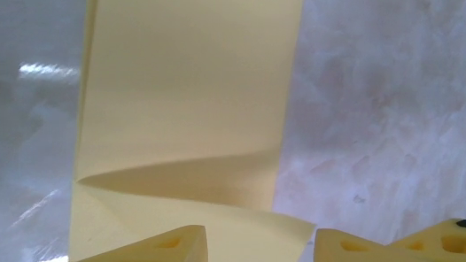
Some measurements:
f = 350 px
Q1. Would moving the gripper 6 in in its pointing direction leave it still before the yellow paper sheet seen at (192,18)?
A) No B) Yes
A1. A)

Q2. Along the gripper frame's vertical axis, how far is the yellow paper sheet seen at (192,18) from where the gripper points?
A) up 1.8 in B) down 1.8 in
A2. A)

